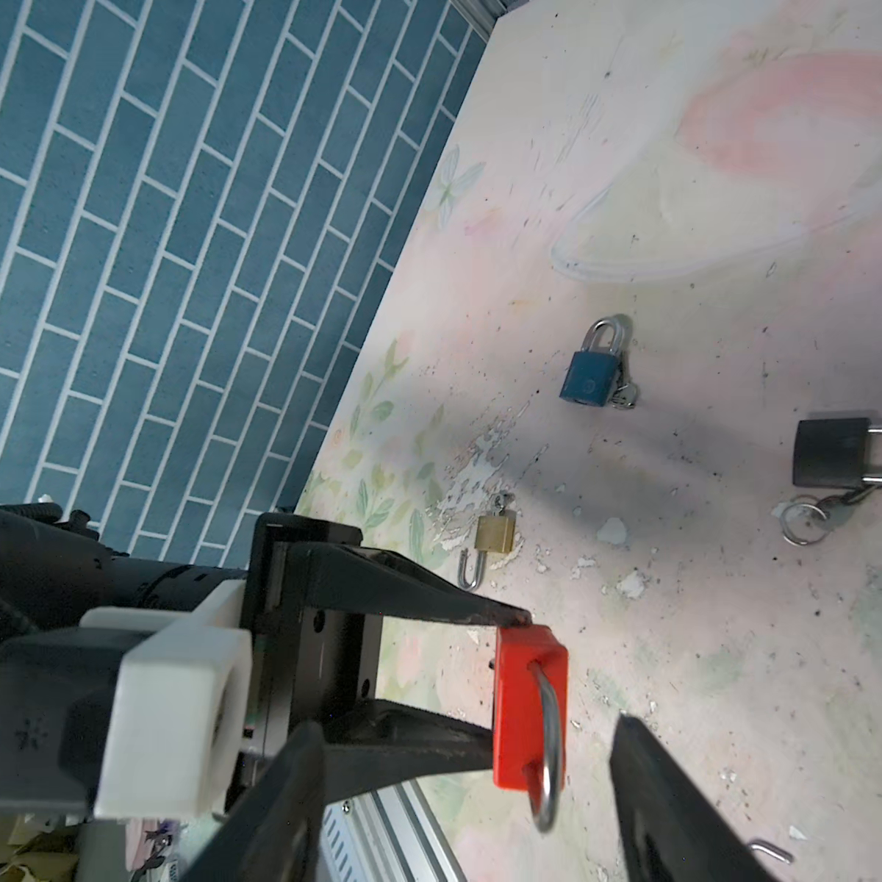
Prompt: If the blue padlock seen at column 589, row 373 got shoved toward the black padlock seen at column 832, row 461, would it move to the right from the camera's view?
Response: yes

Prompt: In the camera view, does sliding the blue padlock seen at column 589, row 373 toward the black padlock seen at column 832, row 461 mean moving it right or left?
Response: right

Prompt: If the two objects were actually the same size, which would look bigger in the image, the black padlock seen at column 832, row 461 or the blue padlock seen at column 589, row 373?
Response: the black padlock

